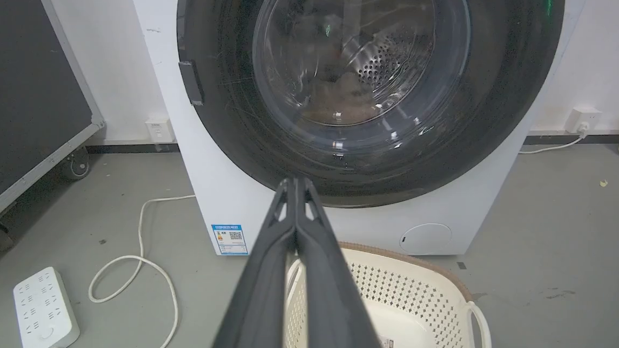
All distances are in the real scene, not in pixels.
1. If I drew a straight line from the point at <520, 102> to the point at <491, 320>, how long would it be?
46.3cm
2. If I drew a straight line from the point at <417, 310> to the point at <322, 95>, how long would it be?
46.9cm
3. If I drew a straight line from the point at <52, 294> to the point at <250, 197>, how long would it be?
55.3cm
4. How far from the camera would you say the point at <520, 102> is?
36.4cm
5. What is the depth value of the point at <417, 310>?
54.5cm
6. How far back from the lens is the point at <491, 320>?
56.0cm
